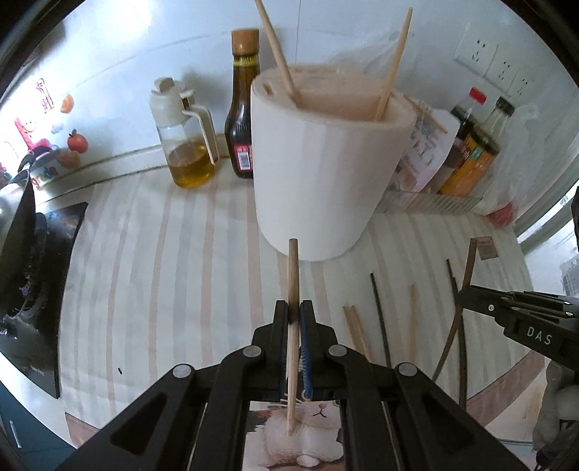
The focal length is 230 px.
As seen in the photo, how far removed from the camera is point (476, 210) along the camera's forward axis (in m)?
0.342

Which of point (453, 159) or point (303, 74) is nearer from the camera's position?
point (303, 74)

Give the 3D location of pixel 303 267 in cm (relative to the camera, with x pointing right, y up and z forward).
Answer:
(1.9, -4.2, 29.2)

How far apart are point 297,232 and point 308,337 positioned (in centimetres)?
16.2

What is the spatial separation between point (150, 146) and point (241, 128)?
213mm

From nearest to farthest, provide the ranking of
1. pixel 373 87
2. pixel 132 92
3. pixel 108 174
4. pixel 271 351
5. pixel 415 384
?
pixel 415 384 → pixel 271 351 → pixel 373 87 → pixel 132 92 → pixel 108 174

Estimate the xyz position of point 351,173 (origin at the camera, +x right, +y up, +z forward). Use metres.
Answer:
(0.045, 0.046, 0.160)

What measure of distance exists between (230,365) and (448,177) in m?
0.389

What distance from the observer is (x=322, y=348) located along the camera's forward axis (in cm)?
7.9

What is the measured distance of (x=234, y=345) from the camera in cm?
23.8

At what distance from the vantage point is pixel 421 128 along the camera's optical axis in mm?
244

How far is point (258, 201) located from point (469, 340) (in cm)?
37.1

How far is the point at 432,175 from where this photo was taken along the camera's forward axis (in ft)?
0.863

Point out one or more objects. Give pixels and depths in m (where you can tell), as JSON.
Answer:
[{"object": "light wooden chopstick", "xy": [292, 270], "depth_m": 0.125}, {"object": "oil cruet", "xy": [187, 143], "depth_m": 0.286}, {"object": "dark sauce bottle", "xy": [244, 106], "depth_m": 0.256}, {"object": "striped cloth", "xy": [179, 262], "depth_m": 0.286}, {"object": "white utensil holder", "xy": [320, 173], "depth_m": 0.162}, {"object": "black stove", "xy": [28, 273]}]

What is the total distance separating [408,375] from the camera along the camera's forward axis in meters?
0.057

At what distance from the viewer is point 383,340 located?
0.245m

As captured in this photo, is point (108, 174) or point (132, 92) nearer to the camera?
point (132, 92)

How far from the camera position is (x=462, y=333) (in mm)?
246
